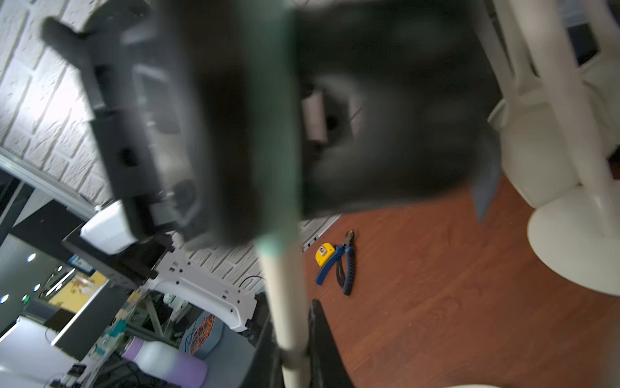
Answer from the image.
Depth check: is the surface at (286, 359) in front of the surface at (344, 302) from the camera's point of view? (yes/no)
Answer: Yes.
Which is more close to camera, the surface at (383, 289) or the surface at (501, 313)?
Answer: The surface at (501, 313).
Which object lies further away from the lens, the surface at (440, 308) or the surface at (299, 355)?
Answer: The surface at (440, 308).
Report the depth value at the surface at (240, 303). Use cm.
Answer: 40.6 cm.
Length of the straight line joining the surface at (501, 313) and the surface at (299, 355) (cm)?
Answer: 26.8 cm.
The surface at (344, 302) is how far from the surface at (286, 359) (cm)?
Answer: 29.5 cm.
